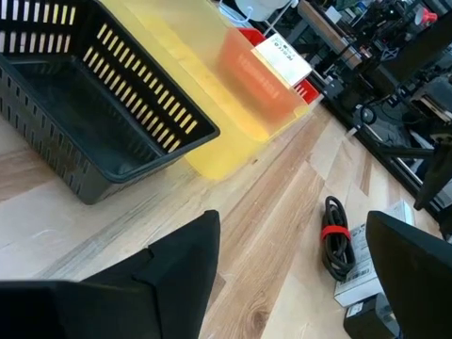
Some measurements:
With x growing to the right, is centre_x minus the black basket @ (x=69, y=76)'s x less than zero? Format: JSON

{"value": "no"}

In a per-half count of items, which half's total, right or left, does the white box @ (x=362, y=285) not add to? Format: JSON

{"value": "left"}

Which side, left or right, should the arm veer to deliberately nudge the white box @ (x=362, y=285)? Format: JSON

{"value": "right"}

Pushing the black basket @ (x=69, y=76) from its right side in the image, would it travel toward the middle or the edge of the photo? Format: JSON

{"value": "the edge"}

